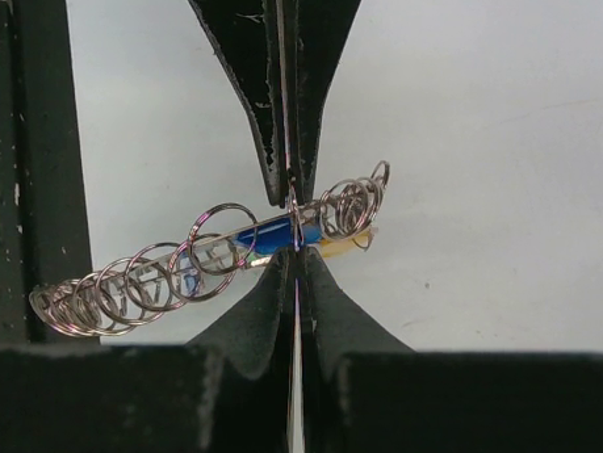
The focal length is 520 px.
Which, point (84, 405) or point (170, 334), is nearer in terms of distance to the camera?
point (84, 405)

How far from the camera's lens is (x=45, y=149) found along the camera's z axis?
0.362 m

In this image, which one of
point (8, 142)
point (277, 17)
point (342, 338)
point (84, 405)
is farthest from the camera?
point (8, 142)

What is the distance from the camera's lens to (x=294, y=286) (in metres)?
0.110

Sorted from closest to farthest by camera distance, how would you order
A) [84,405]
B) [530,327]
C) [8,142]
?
[84,405], [8,142], [530,327]

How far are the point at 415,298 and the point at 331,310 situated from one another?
0.328 m

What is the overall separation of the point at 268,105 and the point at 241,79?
0.033 feet

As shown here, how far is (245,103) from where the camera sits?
13.1 cm

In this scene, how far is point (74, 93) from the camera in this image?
0.376 metres

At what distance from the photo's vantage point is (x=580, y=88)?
514 millimetres

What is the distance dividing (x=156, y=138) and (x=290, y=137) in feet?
0.881

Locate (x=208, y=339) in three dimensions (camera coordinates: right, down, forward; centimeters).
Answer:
(-1.5, 1.8, 8.5)

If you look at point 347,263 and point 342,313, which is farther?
point 347,263

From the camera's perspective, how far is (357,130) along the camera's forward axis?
16.99 inches

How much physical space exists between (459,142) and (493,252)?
0.334 ft

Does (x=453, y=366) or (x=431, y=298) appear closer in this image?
(x=453, y=366)

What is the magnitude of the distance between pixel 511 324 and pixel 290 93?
1.202 ft

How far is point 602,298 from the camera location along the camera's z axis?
45.9cm

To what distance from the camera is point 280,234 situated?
6.75 inches

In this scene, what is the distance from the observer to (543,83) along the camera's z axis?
502 mm

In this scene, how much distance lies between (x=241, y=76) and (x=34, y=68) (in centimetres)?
32.1

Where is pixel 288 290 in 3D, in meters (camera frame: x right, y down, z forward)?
(-0.003, 0.013, 0.107)

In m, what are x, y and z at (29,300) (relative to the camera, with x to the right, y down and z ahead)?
(-0.176, 0.047, 0.333)
